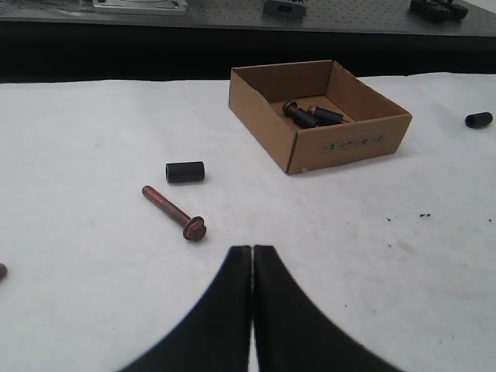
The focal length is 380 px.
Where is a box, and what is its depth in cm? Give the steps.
Pixel: (353, 142)
Endpoints: (241, 122), (405, 110)
Size in pixels = √((405 − 241)² + (122 − 110)²) = 164 px
True size ≈ 18.1 cm
Distance = focal length × true size / size in pixels = 380 × 18.1 / 164 = 41.9 cm
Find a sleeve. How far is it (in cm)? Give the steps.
Pixel: (184, 171)
Endpoints: (165, 174), (204, 171)
Size in pixels = √((204 − 165)² + (174 − 171)²) = 39 px
True size ≈ 3.4 cm
Distance = focal length × true size / size in pixels = 380 × 3.4 / 39 = 33.1 cm
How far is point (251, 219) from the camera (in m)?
0.32
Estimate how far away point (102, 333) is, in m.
0.23
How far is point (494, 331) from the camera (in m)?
0.27
